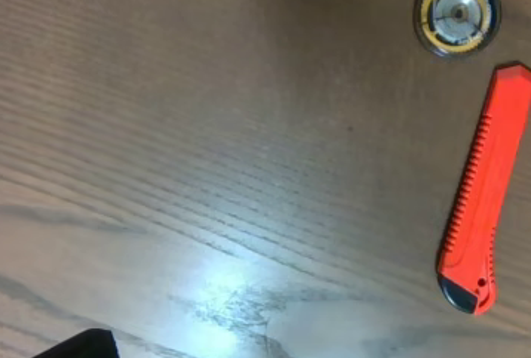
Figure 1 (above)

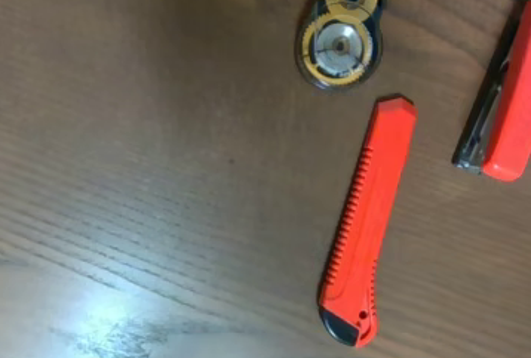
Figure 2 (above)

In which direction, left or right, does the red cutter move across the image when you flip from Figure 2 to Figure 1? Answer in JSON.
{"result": "right"}

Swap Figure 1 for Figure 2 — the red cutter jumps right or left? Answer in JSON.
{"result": "left"}

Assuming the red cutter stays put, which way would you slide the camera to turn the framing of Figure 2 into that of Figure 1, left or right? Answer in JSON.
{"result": "left"}

